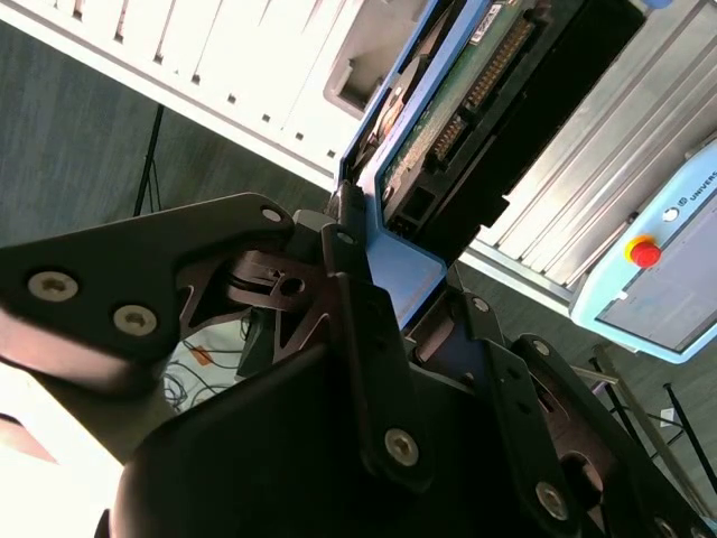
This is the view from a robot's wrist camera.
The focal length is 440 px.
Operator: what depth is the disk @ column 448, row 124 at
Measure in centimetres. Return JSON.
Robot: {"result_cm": 11.7}
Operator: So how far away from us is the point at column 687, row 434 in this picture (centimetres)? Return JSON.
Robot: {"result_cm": 183.4}
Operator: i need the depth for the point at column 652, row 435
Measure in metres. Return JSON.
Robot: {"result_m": 1.587}
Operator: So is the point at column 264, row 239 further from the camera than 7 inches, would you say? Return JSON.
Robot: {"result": false}
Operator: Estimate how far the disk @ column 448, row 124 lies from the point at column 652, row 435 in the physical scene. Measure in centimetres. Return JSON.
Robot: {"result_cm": 191.6}
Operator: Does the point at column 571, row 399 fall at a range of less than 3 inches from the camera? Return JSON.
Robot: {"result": false}
